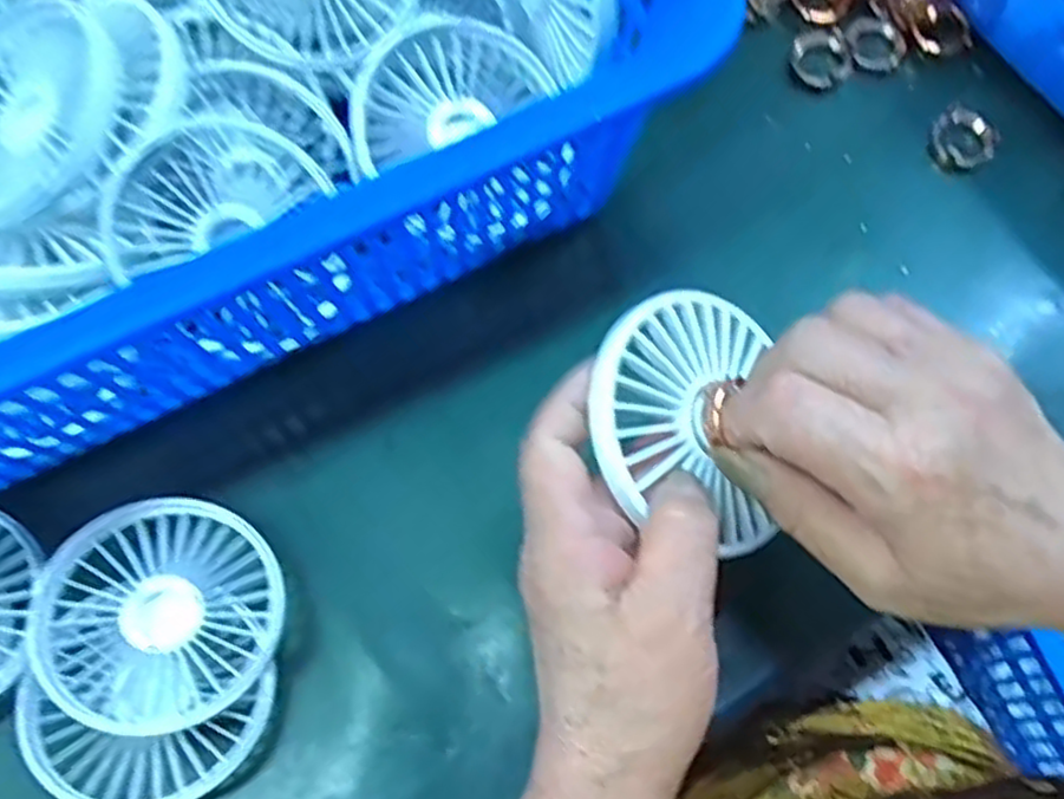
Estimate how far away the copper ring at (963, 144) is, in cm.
37.7
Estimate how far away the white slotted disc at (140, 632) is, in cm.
31.9
